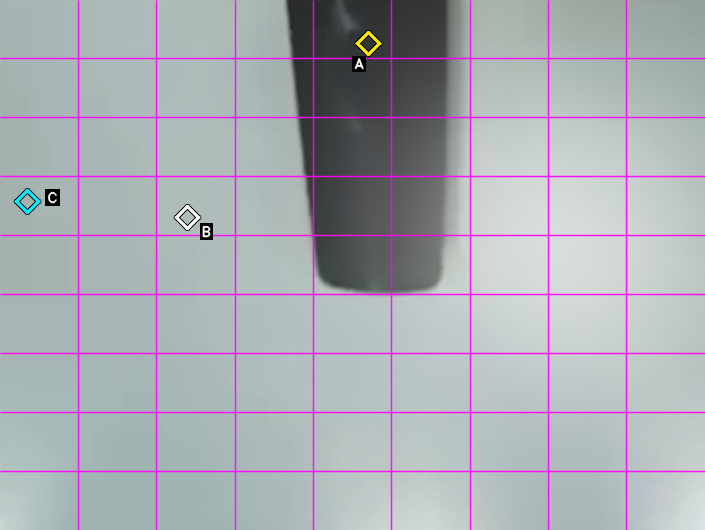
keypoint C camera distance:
0.164m
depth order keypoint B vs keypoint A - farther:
keypoint B
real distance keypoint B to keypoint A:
0.083m
